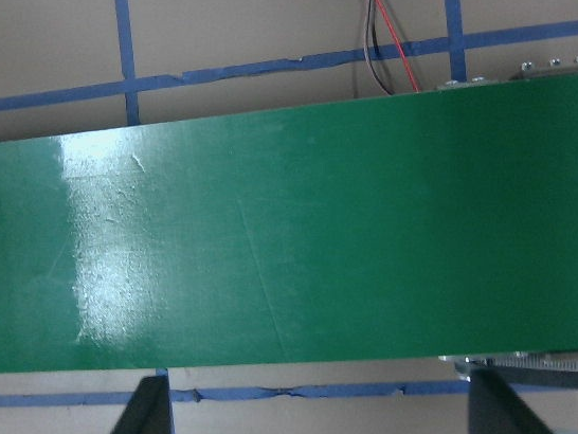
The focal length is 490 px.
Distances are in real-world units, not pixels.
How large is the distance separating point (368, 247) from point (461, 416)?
16.4cm

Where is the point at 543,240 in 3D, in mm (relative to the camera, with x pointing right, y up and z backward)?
(142, -13, -275)

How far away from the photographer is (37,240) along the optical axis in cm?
31.6

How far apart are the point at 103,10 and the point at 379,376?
1.132ft

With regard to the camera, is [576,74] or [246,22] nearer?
[576,74]

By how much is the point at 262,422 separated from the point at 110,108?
0.268 meters

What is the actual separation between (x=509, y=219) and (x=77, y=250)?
26.3cm

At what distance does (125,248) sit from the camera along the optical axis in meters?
0.308

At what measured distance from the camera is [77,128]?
37.8cm

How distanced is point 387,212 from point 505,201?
0.065m

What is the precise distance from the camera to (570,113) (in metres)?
0.267

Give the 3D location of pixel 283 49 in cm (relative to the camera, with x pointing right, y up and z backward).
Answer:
(-0.4, 12.2, -35.3)

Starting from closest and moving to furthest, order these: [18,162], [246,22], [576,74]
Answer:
[576,74] < [18,162] < [246,22]

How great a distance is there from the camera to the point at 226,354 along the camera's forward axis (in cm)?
29.8

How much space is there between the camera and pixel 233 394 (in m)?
0.380

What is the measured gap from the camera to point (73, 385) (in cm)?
39.7

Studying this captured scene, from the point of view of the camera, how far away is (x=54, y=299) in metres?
0.315

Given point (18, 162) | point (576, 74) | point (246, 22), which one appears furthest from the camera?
point (246, 22)

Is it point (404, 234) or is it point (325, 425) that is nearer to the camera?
point (404, 234)

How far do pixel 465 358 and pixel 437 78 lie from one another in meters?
0.188

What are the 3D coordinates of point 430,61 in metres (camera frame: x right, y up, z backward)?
(0.099, 0.108, -0.341)

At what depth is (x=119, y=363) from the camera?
1.007 feet

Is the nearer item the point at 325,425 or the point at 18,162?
the point at 18,162
